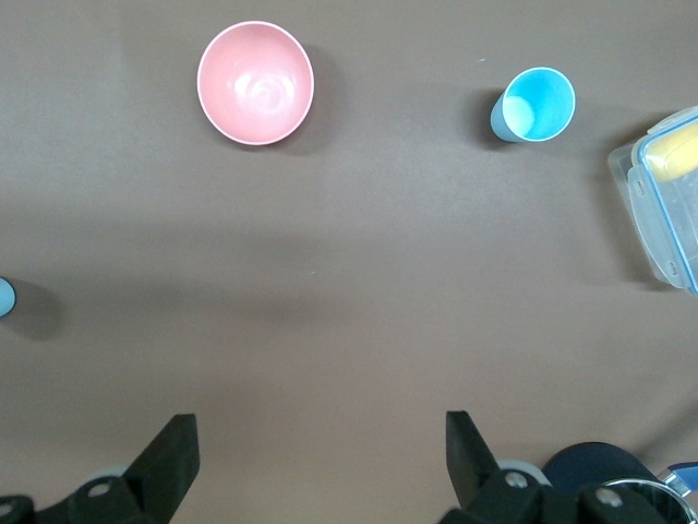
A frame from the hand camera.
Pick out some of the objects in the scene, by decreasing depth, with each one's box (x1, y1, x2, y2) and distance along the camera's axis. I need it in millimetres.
- light blue object: [0, 277, 16, 318]; 565 mm
- pink bowl: [197, 21, 314, 145]; 509 mm
- light blue object: [491, 68, 576, 142]; 498 mm
- clear plastic container: [609, 106, 698, 295]; 479 mm

